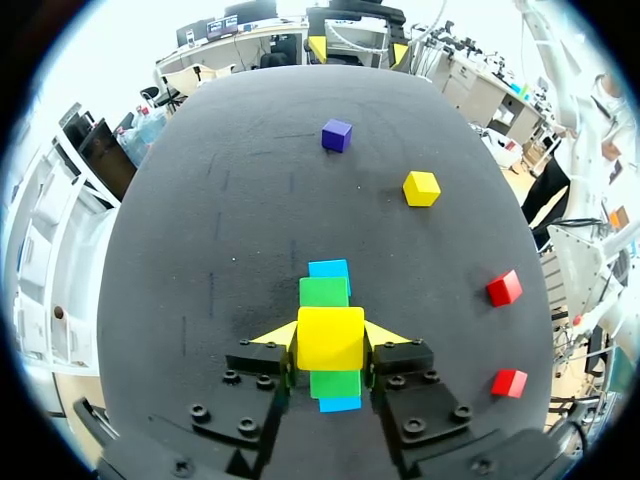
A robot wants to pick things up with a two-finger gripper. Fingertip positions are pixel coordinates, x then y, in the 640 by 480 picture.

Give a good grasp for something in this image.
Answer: [[401, 196], [436, 203]]

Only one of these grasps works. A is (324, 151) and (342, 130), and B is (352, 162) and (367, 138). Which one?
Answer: A

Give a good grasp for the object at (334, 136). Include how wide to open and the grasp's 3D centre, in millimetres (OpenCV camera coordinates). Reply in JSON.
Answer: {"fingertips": [[318, 135], [354, 147]], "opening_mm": 54, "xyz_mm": [9, -140, 261]}

